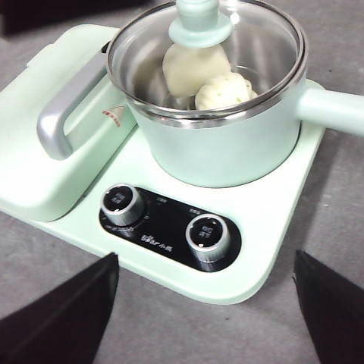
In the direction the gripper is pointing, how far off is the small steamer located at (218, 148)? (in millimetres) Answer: 152 millimetres
